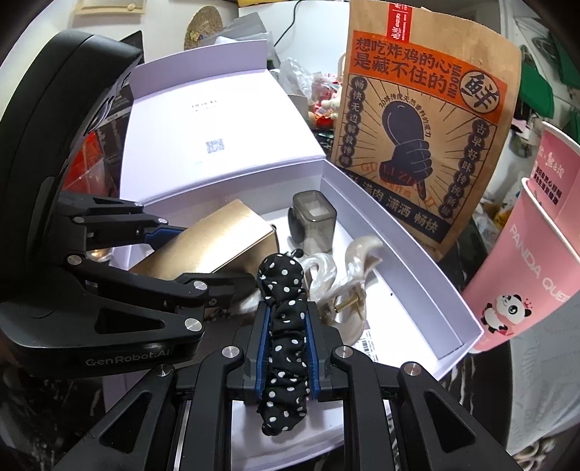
depth from camera for pixel (309, 437)
Reply in plain English.
Answer:
Estimated at 3.9 in.
What depth would a depth sensor at the camera report for pixel (296, 341)? Reply in plain English.
Answer:
Close to 3.8 in.
Which has the larger depth value, pixel (333, 58) or pixel (204, 251)? Reply in plain English.
Answer:
I think pixel (333, 58).
What's the z-distance of pixel (223, 324) from the camera? Reply in plain English.
Answer:
6.1 in.
How far is pixel (195, 72) from where the picture was taken? Reply in plain English.
Answer:
Looks like 10.2 in.
i need the depth for pixel (332, 220)
Reply in plain English.
Answer:
It's roughly 7.3 in from the lens.
